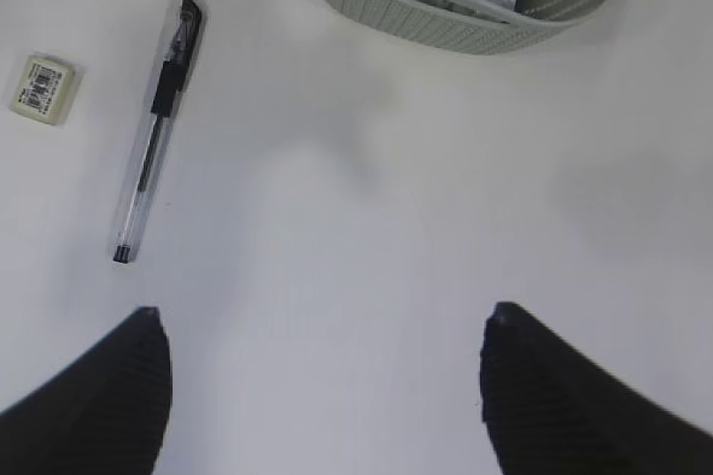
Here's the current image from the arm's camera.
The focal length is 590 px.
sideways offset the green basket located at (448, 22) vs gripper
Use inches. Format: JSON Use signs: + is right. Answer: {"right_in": 2.4}
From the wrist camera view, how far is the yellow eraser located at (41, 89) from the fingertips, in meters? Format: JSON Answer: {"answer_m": 0.258}
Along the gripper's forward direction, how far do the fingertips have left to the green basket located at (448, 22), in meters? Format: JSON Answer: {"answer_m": 0.186}
